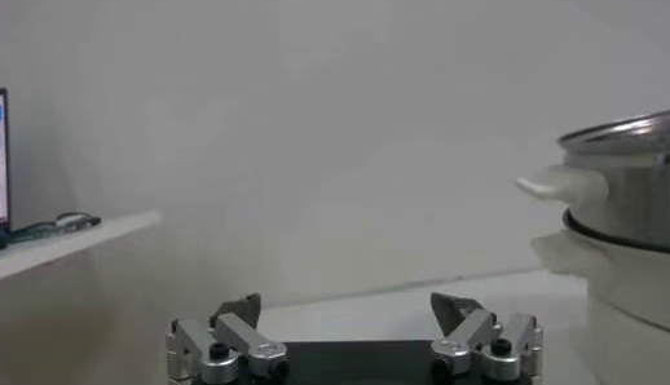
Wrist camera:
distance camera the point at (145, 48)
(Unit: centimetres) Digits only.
72.1
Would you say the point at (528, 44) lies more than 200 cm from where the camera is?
no
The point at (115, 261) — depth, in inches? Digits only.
30.6
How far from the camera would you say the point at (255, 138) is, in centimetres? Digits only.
71.3
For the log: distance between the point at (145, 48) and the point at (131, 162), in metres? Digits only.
0.199
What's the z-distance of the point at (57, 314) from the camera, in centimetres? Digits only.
81.1
